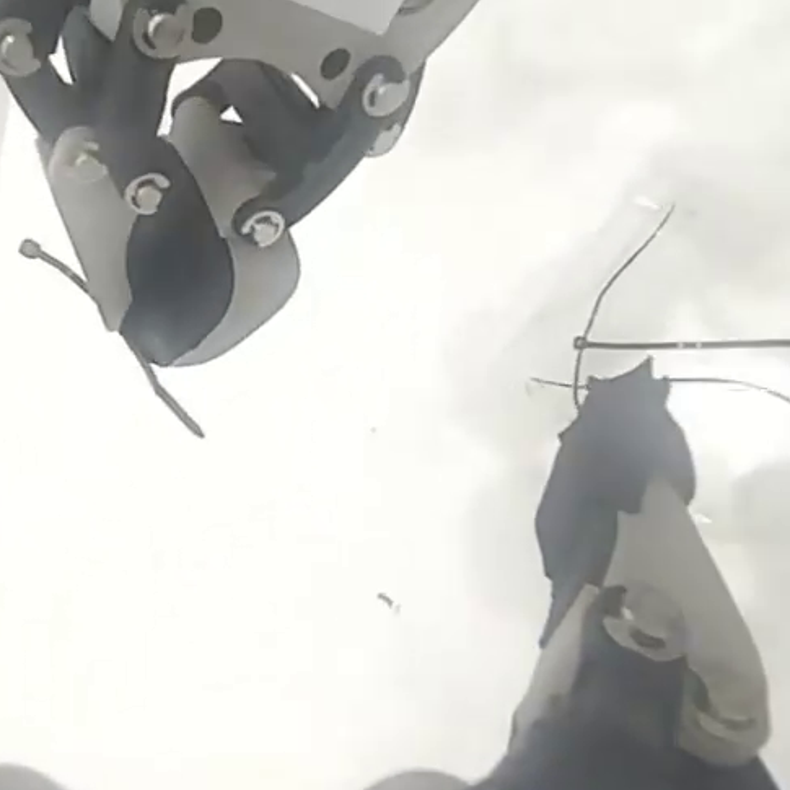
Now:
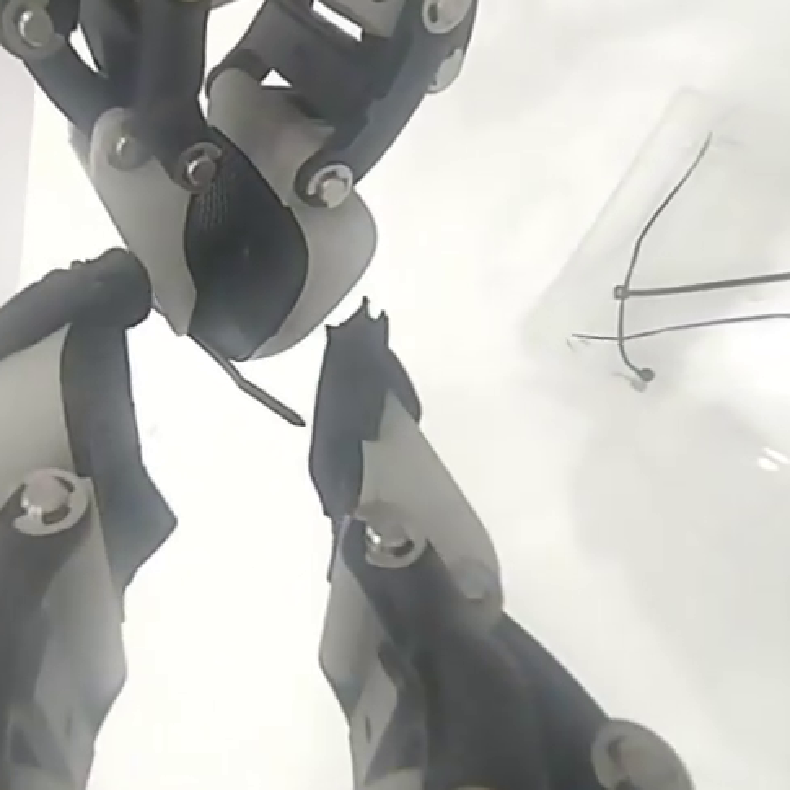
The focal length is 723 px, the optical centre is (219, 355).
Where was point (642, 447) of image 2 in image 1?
hidden
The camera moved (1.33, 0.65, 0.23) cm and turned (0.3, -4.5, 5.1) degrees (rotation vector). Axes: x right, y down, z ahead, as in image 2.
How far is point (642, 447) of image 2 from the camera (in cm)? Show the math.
Match in image 1: hidden, so can't triangulate
Depth ≈ 26.9 cm
